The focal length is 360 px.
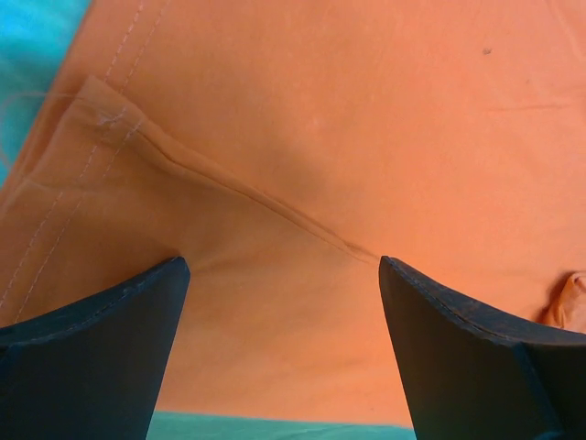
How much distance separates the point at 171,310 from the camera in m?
0.135

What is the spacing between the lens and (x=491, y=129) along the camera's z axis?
0.685 ft

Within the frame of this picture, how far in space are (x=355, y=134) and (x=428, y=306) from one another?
0.319ft

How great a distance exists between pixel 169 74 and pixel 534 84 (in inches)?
8.51

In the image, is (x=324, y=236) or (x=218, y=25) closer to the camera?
(x=218, y=25)

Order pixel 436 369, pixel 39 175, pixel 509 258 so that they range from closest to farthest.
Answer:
pixel 436 369
pixel 39 175
pixel 509 258

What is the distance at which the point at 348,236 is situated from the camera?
187mm

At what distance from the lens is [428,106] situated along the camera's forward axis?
18.5 centimetres

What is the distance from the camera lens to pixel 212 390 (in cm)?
18.3

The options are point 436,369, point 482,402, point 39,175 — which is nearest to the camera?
point 482,402

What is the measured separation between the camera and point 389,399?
260mm

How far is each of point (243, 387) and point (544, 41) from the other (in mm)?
264

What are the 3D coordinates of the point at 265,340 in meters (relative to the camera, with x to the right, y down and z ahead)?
(-0.016, 0.060, 0.188)

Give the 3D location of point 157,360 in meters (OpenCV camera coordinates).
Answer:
(-0.047, 0.046, 0.121)

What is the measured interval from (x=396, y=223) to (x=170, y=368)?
13.6 cm

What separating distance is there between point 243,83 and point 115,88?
0.046 meters

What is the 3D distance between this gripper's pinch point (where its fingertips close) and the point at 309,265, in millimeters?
37

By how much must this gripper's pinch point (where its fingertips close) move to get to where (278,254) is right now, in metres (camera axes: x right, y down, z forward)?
(-0.002, -0.002, 0.024)

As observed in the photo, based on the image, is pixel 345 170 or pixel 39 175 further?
pixel 345 170

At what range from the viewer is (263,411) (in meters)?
0.204

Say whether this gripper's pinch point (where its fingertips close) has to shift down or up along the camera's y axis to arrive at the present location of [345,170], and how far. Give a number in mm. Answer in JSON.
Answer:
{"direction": "up", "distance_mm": 43}

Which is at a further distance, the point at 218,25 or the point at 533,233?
the point at 533,233

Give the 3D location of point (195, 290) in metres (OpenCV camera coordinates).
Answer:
(-0.045, 0.029, 0.159)

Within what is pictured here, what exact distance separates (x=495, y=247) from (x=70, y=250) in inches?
9.88

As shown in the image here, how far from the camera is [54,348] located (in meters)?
0.070

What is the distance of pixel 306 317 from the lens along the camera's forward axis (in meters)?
0.195

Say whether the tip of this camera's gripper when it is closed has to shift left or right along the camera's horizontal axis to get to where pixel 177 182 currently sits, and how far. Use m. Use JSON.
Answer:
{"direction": "left", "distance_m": 0.040}
